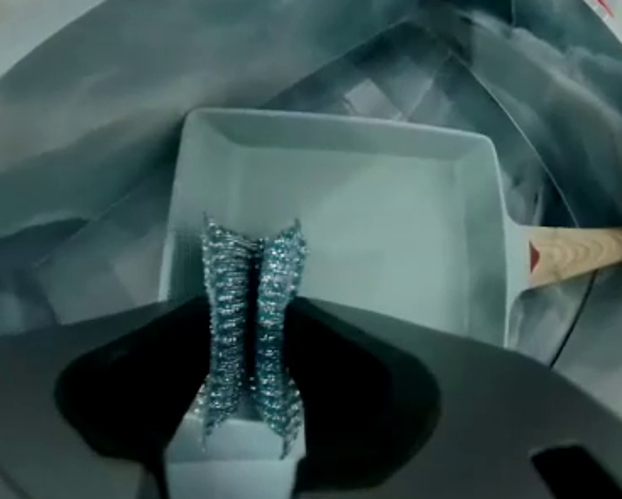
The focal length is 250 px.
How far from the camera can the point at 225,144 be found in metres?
0.146

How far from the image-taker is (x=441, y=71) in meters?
0.193

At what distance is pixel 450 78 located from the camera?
0.637 ft

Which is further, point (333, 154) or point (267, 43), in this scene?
point (333, 154)

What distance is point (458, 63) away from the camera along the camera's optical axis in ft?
0.648

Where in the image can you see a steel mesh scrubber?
(245,303)

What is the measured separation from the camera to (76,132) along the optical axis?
0.069 m

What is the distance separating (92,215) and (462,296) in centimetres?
26.4

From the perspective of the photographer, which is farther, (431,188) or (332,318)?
(431,188)

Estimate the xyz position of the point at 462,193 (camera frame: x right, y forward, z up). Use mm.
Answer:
(118, 188, 37)

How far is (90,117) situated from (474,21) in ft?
0.974

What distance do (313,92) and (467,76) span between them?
16.2cm

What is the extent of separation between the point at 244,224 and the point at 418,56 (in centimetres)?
21.7

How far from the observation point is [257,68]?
120 millimetres

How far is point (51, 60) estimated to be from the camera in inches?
1.48

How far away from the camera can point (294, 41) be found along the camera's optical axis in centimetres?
11.9

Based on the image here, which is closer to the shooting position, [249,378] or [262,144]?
[249,378]

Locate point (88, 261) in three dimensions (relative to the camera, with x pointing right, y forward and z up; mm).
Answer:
(-145, 134, -17)
